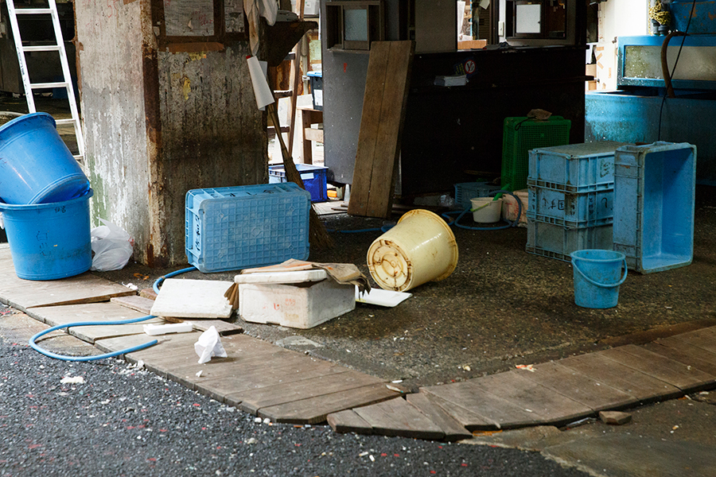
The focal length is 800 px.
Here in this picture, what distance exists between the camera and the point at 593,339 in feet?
14.3

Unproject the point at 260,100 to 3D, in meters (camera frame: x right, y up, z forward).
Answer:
(-0.74, 1.04, 6.08)

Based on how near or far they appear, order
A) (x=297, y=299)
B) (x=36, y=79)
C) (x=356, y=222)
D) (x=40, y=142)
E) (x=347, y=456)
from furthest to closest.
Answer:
(x=36, y=79), (x=356, y=222), (x=40, y=142), (x=297, y=299), (x=347, y=456)

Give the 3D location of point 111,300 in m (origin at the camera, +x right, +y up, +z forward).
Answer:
(-1.60, -0.40, 5.24)

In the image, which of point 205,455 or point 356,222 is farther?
point 356,222

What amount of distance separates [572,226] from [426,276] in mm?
1274

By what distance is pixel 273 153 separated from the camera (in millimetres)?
11906

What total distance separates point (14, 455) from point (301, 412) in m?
1.14

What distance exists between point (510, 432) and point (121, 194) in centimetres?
395

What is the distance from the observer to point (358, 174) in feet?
25.3

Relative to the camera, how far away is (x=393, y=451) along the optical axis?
123 inches

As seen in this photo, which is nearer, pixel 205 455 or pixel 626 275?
pixel 205 455

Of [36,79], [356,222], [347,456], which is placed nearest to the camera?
[347,456]

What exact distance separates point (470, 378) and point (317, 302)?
110 centimetres

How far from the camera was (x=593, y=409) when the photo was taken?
3.46 meters

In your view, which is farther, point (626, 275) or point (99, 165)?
point (99, 165)

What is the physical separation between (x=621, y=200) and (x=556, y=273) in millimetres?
667

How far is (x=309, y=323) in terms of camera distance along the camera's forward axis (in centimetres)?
454

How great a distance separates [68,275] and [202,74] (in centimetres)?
173

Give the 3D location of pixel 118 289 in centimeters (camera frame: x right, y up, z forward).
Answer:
(-161, -35, 541)

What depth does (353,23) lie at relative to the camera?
7844mm

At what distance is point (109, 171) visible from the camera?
20.6ft

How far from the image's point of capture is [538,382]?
12.3 ft
